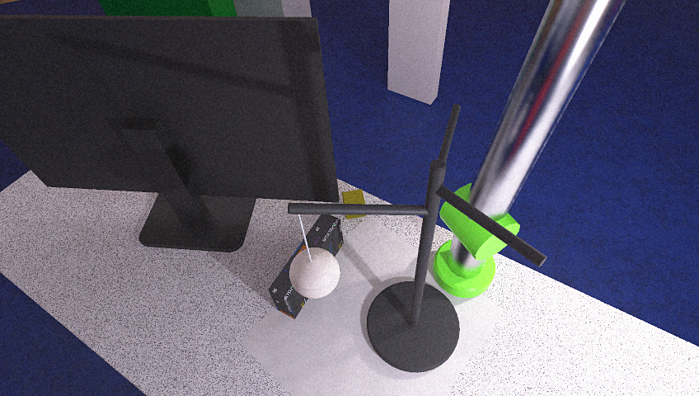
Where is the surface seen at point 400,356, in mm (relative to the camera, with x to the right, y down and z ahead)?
(83, 259, 712)

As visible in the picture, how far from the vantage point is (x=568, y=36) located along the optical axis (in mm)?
420

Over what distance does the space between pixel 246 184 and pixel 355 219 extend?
0.233 meters

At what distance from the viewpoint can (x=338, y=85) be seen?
2142 mm

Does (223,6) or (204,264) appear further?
(223,6)

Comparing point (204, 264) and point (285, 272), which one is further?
point (204, 264)

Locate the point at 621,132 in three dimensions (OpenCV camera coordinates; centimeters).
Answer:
(115.8, -27.9, 185.0)

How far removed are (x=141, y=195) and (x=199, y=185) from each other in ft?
0.734

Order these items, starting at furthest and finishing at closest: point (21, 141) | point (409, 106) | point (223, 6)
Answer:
point (409, 106)
point (223, 6)
point (21, 141)

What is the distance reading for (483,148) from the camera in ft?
6.037

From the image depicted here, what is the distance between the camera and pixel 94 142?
2.499ft

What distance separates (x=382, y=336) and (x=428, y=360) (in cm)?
8.2

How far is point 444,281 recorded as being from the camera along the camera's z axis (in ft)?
2.520

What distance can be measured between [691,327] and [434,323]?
1.108m

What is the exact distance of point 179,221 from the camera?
90.6 centimetres

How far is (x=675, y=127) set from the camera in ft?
6.070

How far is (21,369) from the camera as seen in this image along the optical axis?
138.3 centimetres
